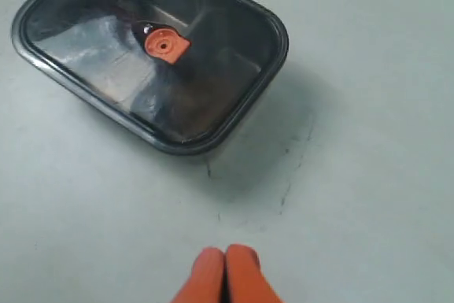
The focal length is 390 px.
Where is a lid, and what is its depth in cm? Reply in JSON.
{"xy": [175, 68], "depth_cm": 30.9}
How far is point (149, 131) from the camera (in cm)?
29.6
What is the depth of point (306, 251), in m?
0.325
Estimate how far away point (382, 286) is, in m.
0.311
